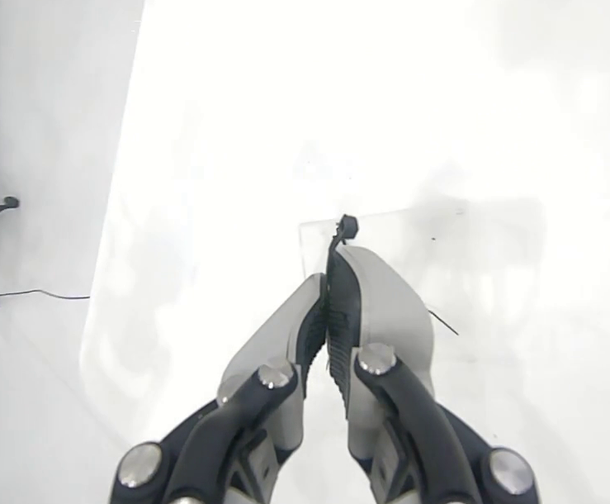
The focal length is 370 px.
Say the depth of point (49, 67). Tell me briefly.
Point (49, 67) is at a depth of 168.8 centimeters.
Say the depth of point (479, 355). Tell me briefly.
Point (479, 355) is at a depth of 19.5 centimeters.
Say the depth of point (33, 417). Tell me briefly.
Point (33, 417) is at a depth of 192.8 centimeters.
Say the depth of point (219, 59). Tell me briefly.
Point (219, 59) is at a depth of 28.8 centimeters.
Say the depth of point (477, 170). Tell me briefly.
Point (477, 170) is at a depth of 19.4 centimeters.
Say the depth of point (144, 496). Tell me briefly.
Point (144, 496) is at a depth of 6.3 centimeters.
